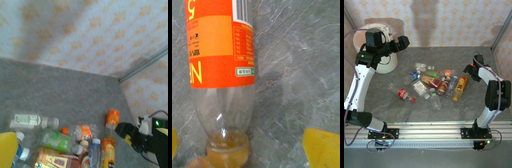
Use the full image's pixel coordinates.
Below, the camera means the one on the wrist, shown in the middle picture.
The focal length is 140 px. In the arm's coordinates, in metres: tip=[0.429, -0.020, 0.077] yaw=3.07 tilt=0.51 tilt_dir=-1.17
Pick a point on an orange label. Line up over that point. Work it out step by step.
Orange label: pixel (220, 63)
Spot straight below the gripper: (247, 122)
Offset right in the image ~ -0.015 m
Offset up in the image ~ 0.049 m
Image right, in the arm's axes = (cos(yaw), sin(yaw)) = (cos(3.07), sin(3.07)) = (-0.997, 0.072)
Image up, in the arm's axes = (-sin(yaw), cos(yaw)) = (-0.072, -0.997)
Move = offset right * image right + offset up * image up = -0.015 * (-0.997, 0.072) + 0.049 * (-0.072, -0.997) = (0.011, -0.050) m
New position = tip + move = (0.429, -0.020) + (0.011, -0.050) = (0.440, -0.070) m
Length of the move = sqrt(0.011**2 + (-0.050)**2) = 0.051 m
Already lined up (within 0.02 m)? 0.051 >= 0.02, so no
